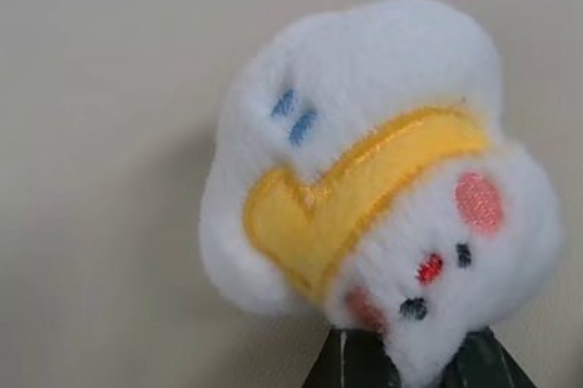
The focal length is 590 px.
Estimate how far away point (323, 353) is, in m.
0.08
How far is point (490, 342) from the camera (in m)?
0.07
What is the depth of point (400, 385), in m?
0.07
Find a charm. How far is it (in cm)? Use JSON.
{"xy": [375, 183], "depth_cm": 7.4}
